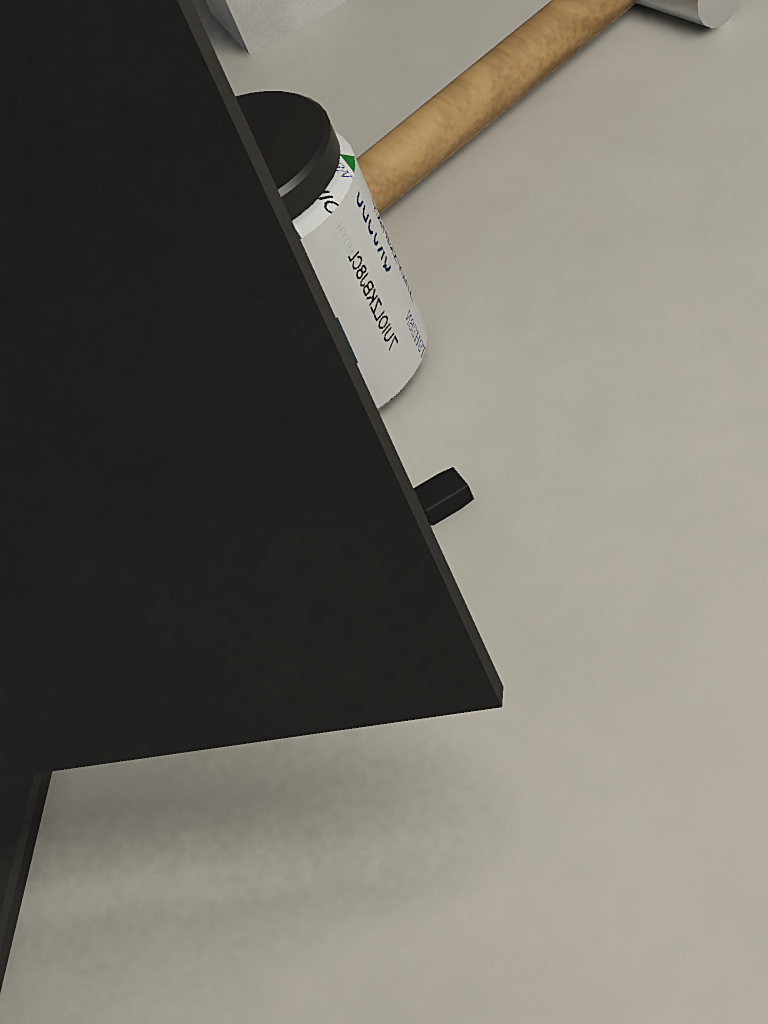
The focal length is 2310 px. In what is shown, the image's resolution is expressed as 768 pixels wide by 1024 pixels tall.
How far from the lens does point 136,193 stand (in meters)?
0.561

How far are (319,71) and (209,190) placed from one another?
0.562 meters

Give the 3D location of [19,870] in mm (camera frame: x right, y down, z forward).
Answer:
(-126, 124, 797)

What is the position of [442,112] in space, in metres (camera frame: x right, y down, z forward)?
(0.025, -0.174, 1.003)

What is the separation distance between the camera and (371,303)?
0.884 metres

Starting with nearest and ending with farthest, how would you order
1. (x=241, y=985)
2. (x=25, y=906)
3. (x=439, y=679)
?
(x=439, y=679) < (x=241, y=985) < (x=25, y=906)

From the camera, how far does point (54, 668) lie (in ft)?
2.282

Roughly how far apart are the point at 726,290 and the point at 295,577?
308 mm

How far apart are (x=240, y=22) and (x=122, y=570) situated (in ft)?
1.729

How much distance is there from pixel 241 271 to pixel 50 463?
92 millimetres

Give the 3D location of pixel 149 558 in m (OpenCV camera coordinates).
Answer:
(-0.067, 0.013, 0.656)

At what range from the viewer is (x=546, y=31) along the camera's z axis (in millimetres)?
1022

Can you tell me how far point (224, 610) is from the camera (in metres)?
0.669

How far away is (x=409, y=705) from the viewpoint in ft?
2.274

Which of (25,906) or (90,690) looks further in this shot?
(25,906)

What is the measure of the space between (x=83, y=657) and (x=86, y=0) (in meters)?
0.233

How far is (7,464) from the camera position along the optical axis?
24.93 inches

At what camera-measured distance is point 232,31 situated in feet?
3.754

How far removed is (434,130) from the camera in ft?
3.282

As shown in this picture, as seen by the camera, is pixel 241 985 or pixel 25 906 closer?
pixel 241 985

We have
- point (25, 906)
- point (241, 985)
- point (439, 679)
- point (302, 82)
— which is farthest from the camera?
point (302, 82)

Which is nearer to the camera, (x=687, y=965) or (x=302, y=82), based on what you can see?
(x=687, y=965)

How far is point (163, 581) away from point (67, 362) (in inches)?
3.38
